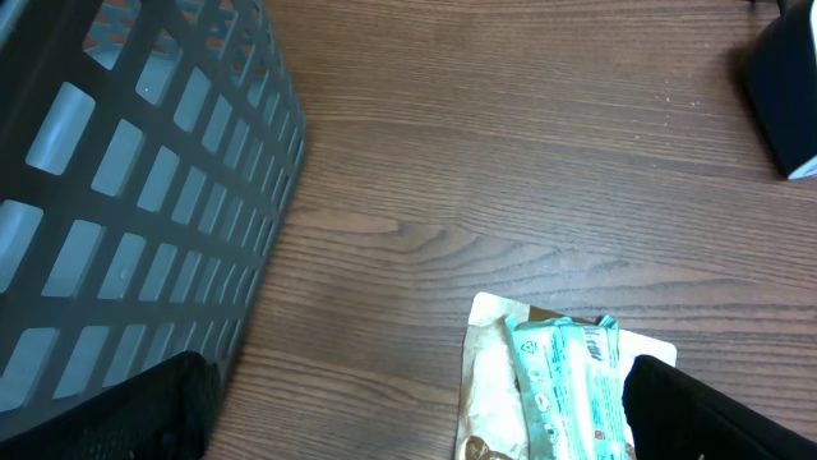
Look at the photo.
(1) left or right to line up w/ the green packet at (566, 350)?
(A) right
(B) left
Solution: A
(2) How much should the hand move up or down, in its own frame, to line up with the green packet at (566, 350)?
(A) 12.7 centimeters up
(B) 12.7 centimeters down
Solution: B
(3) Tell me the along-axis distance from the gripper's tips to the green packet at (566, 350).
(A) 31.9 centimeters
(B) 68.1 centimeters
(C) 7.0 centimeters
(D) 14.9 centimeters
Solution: D
